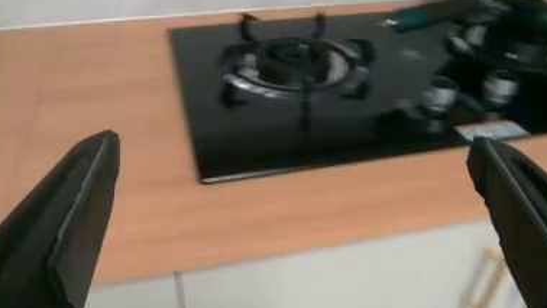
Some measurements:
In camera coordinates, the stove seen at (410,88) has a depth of 62.6 centimetres.
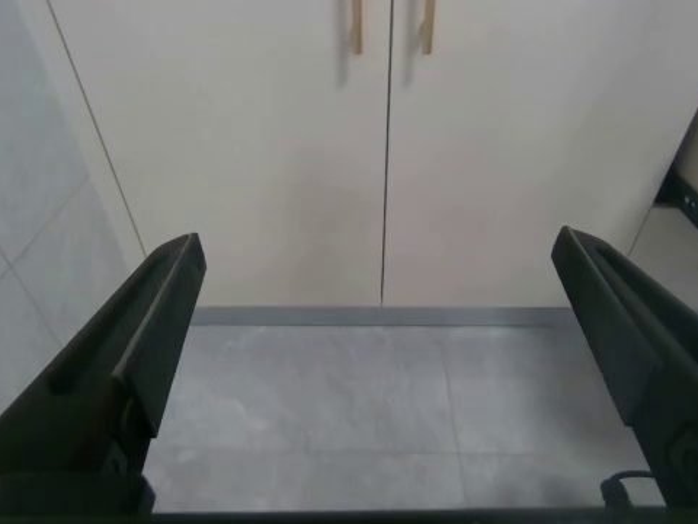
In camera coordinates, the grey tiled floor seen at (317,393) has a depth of 85.2 centimetres.
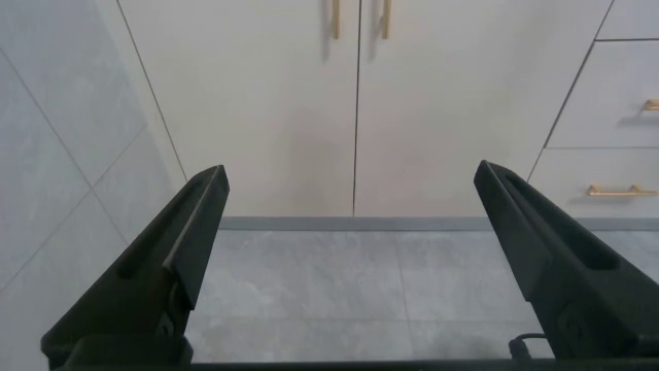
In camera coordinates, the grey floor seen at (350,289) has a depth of 83.2 centimetres.
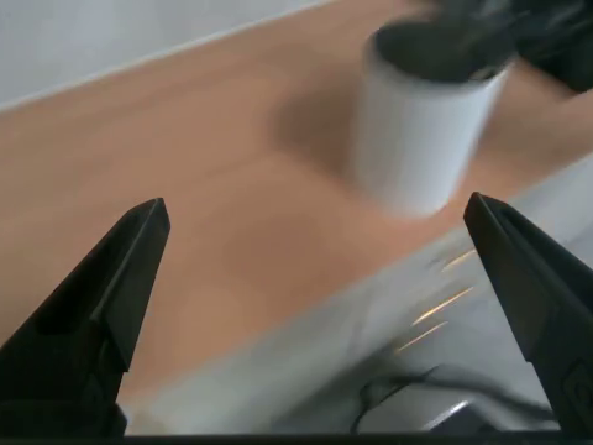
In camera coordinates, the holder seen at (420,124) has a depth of 38.8 centimetres.
